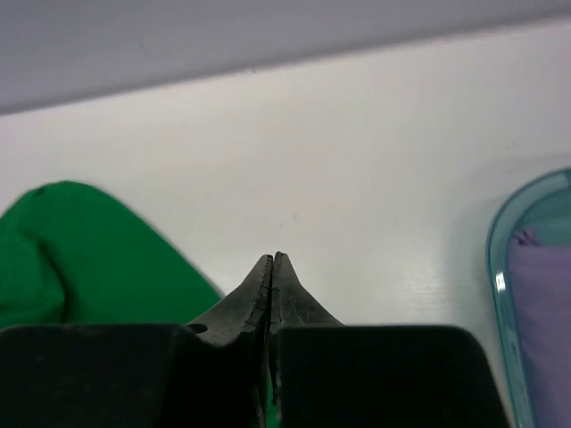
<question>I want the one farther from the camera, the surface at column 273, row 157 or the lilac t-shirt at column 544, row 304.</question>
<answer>The farther one is the surface at column 273, row 157.</answer>
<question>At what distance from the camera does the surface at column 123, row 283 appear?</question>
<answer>The surface at column 123, row 283 sits about 41.7 cm away.</answer>
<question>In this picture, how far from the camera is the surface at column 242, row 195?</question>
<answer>It's roughly 41.0 cm from the lens.</answer>
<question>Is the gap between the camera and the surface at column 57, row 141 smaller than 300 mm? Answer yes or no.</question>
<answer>no</answer>
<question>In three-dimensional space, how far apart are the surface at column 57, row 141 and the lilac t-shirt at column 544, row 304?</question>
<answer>Estimated: 59.5 cm.</answer>
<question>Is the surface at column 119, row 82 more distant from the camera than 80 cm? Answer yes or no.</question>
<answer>no</answer>
